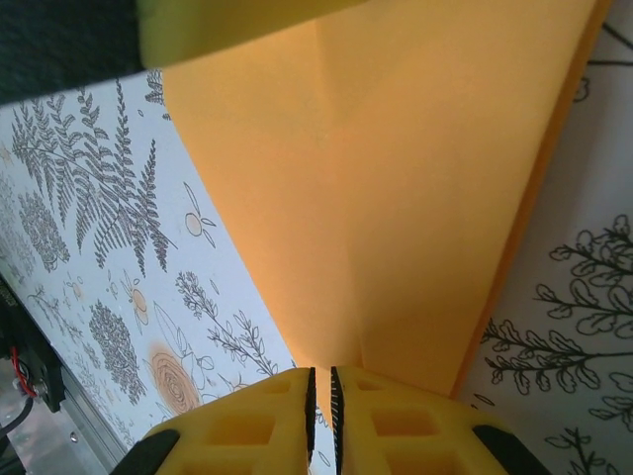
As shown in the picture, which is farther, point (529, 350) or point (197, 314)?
point (197, 314)

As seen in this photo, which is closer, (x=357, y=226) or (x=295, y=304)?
(x=357, y=226)

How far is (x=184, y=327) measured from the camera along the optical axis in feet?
0.494

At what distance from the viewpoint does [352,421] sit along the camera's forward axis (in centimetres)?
6.6

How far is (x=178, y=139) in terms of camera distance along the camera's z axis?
0.385 ft

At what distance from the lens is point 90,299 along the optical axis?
0.213 meters

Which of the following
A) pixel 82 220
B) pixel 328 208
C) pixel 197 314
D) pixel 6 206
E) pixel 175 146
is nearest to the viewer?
pixel 328 208

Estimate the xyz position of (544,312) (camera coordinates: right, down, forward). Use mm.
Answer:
(39, 13, 66)

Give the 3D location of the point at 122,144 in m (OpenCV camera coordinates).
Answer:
(-0.072, -0.034, 0.141)

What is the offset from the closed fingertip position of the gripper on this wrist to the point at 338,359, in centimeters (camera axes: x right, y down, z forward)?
(0.4, -0.5, 0.3)

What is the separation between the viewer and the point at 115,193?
155mm

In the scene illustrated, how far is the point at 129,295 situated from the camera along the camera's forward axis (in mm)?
177

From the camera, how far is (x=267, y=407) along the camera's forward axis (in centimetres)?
7.1

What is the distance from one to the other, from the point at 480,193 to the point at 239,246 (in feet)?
0.224

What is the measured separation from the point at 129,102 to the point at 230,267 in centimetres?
6.7

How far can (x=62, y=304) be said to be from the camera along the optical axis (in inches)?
9.83

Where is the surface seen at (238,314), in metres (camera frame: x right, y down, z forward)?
(-0.026, 0.025, 0.124)

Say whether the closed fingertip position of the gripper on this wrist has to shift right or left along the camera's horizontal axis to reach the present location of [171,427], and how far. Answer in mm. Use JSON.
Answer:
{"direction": "left", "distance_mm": 26}

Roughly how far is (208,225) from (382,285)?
0.064 meters

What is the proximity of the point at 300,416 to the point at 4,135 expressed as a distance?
0.259 m

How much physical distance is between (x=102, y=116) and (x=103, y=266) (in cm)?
7.6

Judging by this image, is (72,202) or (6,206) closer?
(72,202)

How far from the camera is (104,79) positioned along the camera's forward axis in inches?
1.28

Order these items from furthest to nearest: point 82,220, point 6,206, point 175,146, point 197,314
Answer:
point 6,206 > point 82,220 > point 197,314 > point 175,146

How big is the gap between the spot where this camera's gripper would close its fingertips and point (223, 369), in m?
0.061

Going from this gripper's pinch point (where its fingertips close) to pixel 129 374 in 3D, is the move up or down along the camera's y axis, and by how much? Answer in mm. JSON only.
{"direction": "down", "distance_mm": 39}

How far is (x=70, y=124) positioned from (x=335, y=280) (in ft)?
0.479
